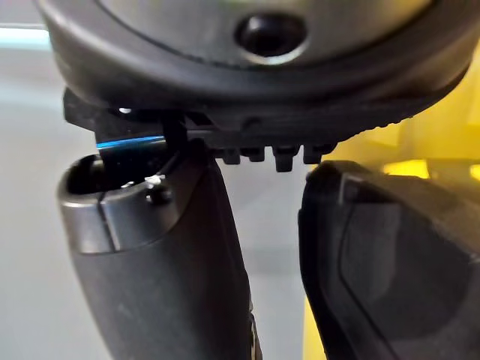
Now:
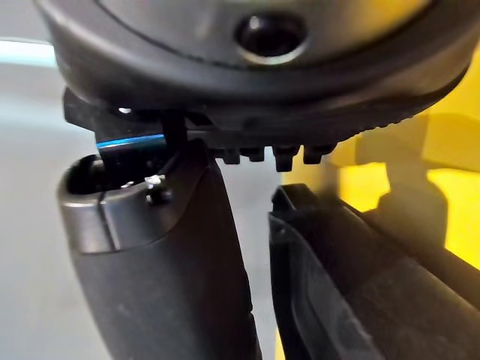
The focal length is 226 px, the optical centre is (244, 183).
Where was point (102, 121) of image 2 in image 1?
on the gripper
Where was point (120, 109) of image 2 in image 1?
on the gripper
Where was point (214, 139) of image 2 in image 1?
on the gripper
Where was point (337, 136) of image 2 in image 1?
on the gripper
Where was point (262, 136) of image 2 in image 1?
on the gripper
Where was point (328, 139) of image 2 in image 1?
on the gripper
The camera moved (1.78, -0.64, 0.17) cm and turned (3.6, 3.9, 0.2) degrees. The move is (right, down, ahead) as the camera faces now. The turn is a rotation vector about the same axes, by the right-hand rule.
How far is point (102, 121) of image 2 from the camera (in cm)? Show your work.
In image 1: it moves with the camera, so can't triangulate
Depth by eye: about 6.3 cm
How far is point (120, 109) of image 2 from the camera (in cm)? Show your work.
In image 1: it moves with the camera, so can't triangulate
Depth by eye: about 6.2 cm
